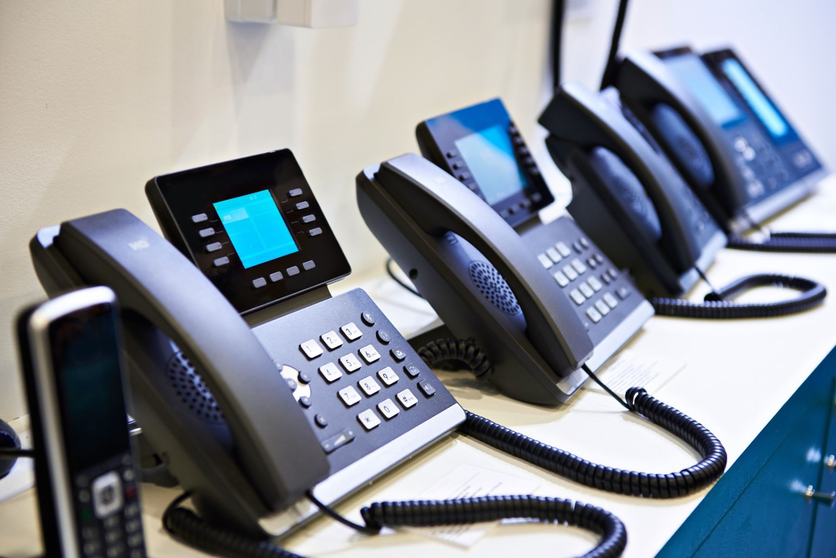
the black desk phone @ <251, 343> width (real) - 19.5 cm.
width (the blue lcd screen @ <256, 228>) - 4.6 cm.
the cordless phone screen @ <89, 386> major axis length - 6.6 cm.
